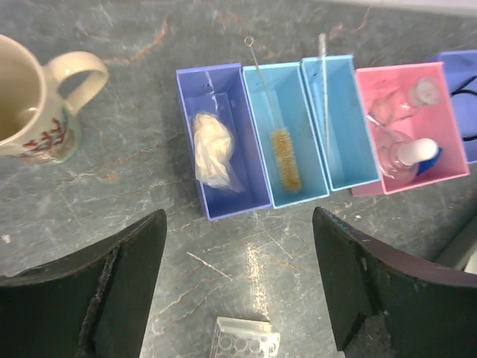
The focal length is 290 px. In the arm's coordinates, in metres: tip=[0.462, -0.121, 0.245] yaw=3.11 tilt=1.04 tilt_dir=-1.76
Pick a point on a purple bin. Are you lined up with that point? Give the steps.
Purple bin: pixel (196, 82)
Spot straight below the gripper: (196, 220)
Gap right in the image: about -0.008 m
Gap up in the image: about 0.163 m
Image right, in the arm's axes = (cos(yaw), sin(yaw)) = (cos(3.11), sin(3.11)) = (-1.000, 0.032)
Image up, in the arm's axes = (-sin(yaw), cos(yaw)) = (-0.032, -1.000)
Move = gap right * image right + gap up * image up = -0.008 * (-1.000, 0.032) + 0.163 * (-0.032, -1.000) = (0.003, -0.163) m
Goal = tip + move = (0.462, -0.121) + (0.003, -0.163) = (0.465, -0.284) m
Length of the move = sqrt(0.003^2 + (-0.163)^2) = 0.163 m
Lined up (within 0.02 m)? 0.163 >= 0.02, so no
